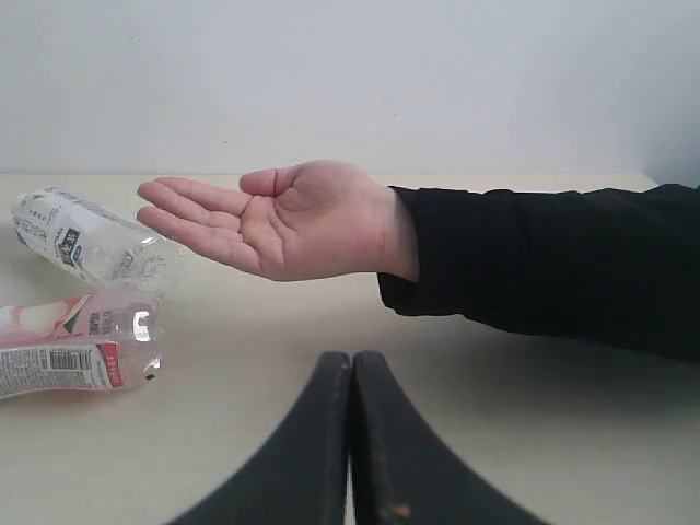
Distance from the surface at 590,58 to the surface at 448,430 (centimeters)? Around 48cm, point to point.
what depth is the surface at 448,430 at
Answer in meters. I'd say 0.35m.
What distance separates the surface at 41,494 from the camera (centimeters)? Looks like 30cm.
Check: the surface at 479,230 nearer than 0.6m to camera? yes
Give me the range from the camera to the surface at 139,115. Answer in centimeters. Roughly 63cm.
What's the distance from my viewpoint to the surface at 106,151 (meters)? It's roughly 0.65m from the lens.
